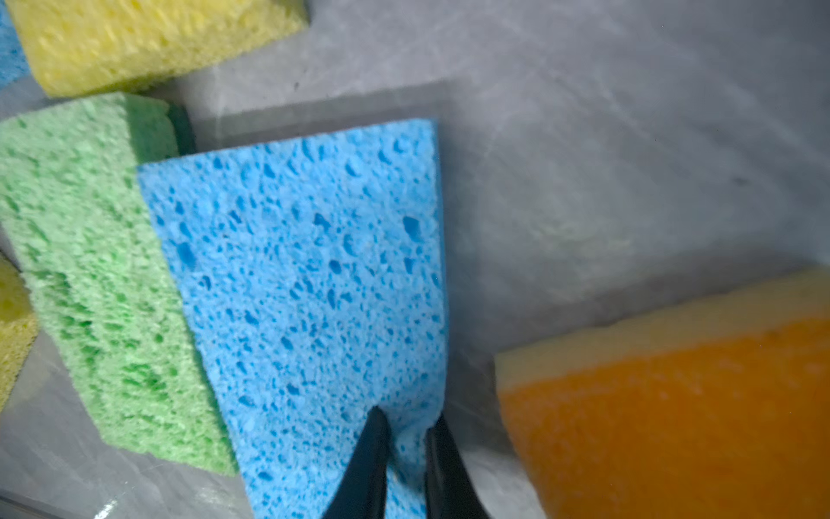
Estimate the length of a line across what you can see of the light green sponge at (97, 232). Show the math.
True size ≈ 12.0 cm
Edge pixels: (74, 100), (138, 453)
Size in pixels = √((138 − 74)² + (453 − 100)²) = 359 px
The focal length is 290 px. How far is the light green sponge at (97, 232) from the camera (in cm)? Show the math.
Distance = focal length × true size / size in pixels = 290 × 12.0 / 359 = 9.7 cm
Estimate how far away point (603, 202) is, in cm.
6.7
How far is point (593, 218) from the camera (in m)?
0.069
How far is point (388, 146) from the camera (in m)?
0.062
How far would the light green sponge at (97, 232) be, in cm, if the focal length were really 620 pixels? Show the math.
Distance = focal length × true size / size in pixels = 620 × 12.0 / 359 = 20.7 cm
